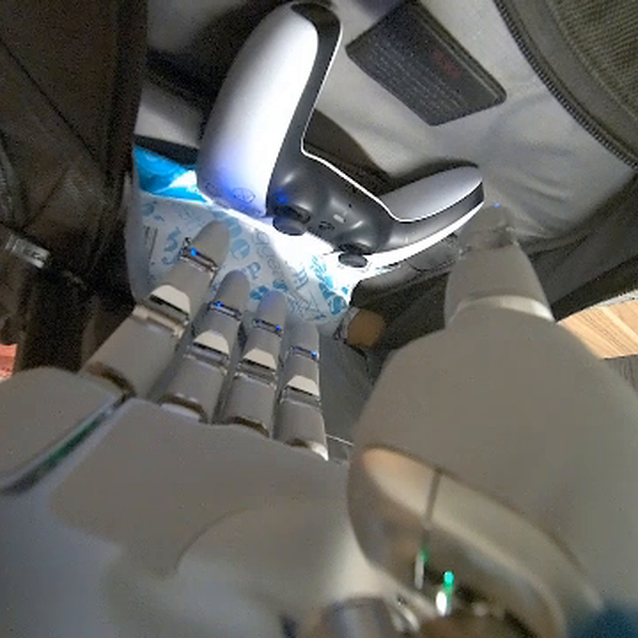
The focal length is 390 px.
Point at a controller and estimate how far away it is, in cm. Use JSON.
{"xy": [261, 176], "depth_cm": 18.1}
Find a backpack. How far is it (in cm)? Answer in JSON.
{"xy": [587, 96], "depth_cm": 13.5}
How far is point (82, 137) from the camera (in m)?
0.15
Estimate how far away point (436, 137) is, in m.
0.21
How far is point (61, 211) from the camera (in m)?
0.18
